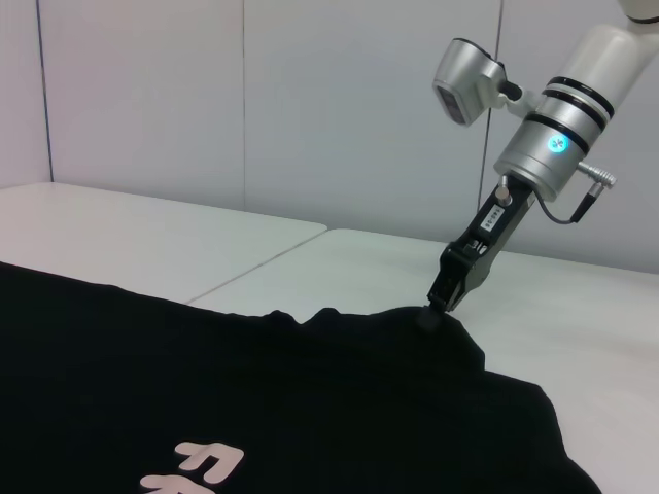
Prompt: Please tell me the depth of the spot at pixel (450, 322) as seen from the camera. Measure in cm.
Response: 52.6 centimetres.

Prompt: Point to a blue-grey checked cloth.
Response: Not in frame.

Prompt: How far away from the viewer does the cloth at (257, 391) sit? Measure in cm.
Response: 45.3 centimetres.

